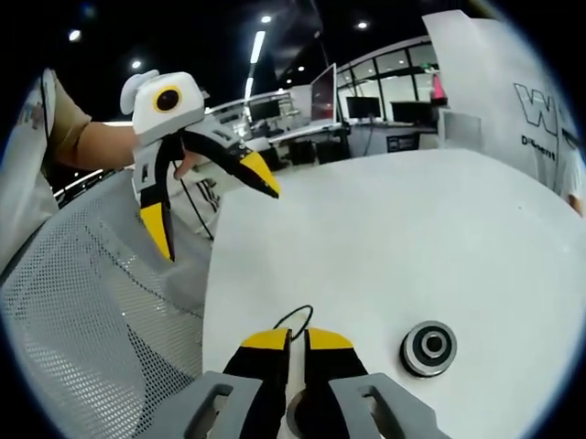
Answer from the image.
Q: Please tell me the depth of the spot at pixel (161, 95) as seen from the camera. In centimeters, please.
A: 11.0
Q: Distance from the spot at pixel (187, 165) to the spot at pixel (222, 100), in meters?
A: 4.798
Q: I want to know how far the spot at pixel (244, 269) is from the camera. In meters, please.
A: 0.224
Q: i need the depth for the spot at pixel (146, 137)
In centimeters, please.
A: 13.0
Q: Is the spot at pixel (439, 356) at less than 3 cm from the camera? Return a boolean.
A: False
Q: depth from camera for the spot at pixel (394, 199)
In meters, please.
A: 0.300
